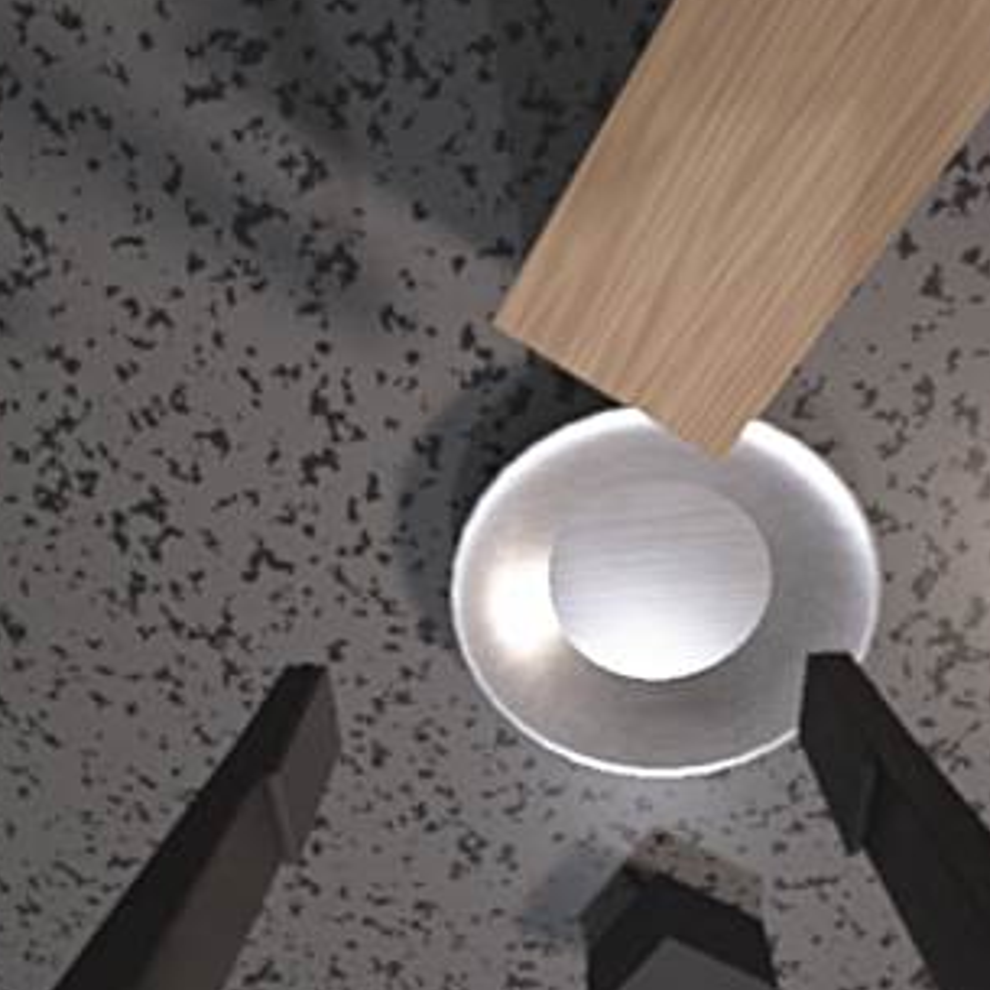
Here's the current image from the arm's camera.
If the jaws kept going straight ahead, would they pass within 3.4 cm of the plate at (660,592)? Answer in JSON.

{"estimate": false}

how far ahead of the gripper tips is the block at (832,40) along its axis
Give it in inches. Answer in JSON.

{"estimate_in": 0.7}

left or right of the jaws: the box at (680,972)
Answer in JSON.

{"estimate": "right"}

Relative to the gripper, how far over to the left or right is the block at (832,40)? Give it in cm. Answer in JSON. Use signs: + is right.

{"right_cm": 4.6}

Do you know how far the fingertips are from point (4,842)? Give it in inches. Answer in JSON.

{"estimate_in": 13.4}

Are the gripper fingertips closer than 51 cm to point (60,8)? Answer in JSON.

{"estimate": true}

